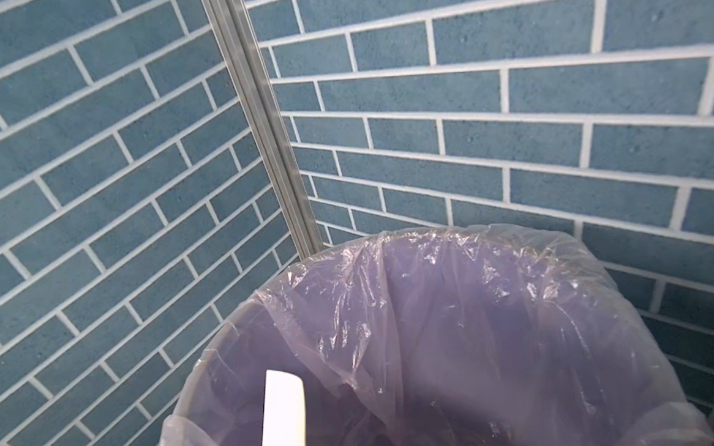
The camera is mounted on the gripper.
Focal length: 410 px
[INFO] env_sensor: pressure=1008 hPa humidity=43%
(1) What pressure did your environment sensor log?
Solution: 1008 hPa
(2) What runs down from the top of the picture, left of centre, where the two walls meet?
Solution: It is a silvery-grey corner trim strip.
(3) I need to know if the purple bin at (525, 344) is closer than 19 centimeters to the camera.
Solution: No.
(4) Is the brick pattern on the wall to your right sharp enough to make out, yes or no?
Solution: Yes
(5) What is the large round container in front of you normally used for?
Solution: It is normally used for holding rubbish.
